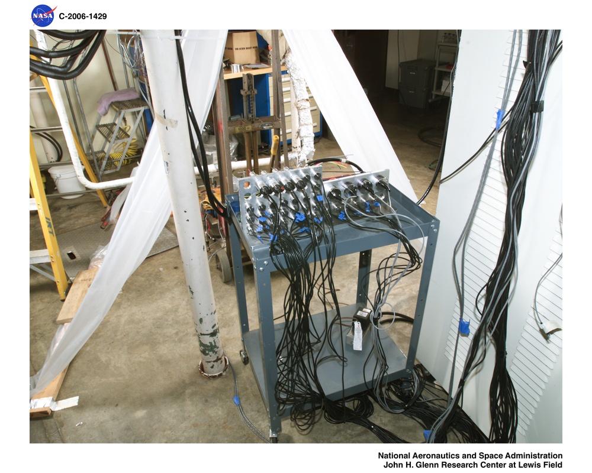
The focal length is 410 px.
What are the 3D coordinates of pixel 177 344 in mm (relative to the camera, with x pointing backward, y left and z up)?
(-2182, 626, -572)

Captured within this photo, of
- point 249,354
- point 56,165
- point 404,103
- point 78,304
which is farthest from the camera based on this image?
point 404,103

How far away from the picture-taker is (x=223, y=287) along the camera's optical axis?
2.60 metres

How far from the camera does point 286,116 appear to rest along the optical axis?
172 inches

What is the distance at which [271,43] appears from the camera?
2234 millimetres

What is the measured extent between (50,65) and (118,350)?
4.83 feet

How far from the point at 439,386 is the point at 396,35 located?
5.42 m

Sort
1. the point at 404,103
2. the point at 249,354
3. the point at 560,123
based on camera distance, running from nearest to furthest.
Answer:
the point at 560,123
the point at 249,354
the point at 404,103

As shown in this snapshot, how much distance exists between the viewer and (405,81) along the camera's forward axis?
572cm

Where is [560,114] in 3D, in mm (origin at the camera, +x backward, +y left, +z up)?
(-1112, -716, 330)

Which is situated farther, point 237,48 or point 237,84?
point 237,84

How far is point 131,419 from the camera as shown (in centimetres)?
180

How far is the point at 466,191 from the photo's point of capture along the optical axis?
150 centimetres

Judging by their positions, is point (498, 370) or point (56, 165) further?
point (56, 165)

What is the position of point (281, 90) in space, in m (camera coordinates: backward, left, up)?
(-2.35, 0.08, 0.83)

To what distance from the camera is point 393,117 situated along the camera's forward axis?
216 inches

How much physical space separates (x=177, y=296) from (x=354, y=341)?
120cm

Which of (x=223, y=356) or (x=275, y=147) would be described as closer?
(x=223, y=356)

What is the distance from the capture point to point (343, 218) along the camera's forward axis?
151cm

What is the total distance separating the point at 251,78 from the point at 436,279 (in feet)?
4.81

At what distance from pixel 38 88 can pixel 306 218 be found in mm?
2714

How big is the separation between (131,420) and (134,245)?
762mm

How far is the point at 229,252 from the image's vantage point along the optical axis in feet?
8.36
